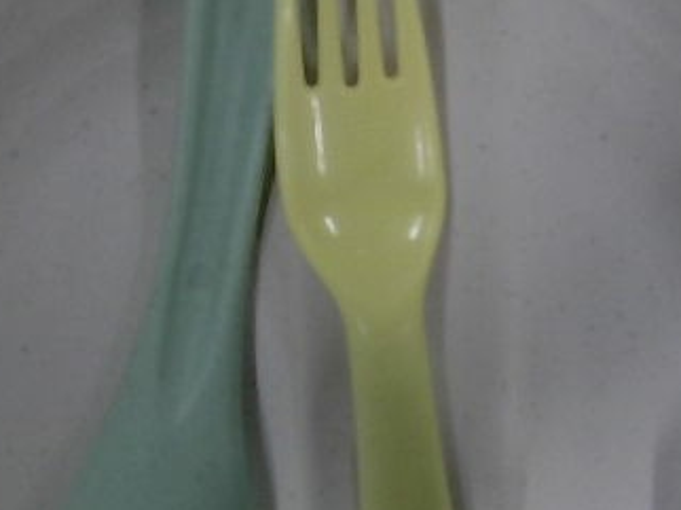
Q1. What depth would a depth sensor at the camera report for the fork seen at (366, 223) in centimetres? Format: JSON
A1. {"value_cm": 15}

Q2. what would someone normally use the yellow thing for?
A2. it's normally used for picking up and eating food.

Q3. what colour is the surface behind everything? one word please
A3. grey

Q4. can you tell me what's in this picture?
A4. a close-up of two plastic-looking utensils, one pale yellow with tines and one pale green, lying against a greyish surface.

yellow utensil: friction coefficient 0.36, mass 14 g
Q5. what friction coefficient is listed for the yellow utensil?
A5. the yellow utensil's friction coefficient is listed as 0.36.

